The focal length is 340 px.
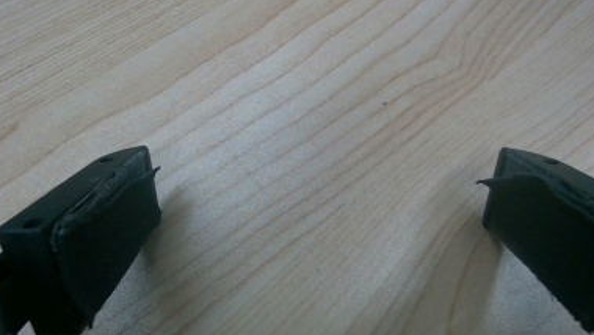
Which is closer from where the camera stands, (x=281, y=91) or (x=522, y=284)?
(x=522, y=284)

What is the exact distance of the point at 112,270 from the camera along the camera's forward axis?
0.07m

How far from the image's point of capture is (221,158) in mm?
103

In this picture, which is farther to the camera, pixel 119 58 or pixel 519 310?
pixel 119 58

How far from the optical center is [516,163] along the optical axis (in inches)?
3.06

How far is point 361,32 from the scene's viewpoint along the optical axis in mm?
123

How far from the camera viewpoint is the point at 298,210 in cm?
9.7

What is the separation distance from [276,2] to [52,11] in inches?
3.30

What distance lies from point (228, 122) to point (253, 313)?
0.187ft

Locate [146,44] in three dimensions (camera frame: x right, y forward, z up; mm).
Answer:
(-54, 120, 44)

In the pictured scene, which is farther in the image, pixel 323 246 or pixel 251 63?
pixel 251 63

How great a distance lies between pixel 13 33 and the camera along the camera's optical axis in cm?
12.1

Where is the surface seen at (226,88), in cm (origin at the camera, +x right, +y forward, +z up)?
(-2.4, 11.3, 2.6)

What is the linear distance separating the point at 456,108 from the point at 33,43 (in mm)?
148

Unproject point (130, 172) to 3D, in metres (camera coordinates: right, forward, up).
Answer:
(-0.037, 0.076, -0.001)

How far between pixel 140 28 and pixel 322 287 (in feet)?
0.36

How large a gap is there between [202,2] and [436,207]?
0.361ft

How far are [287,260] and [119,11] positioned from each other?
4.34 inches

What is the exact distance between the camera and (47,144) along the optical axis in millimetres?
105

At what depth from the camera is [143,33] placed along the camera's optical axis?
0.12 metres

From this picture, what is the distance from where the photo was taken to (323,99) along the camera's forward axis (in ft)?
0.37
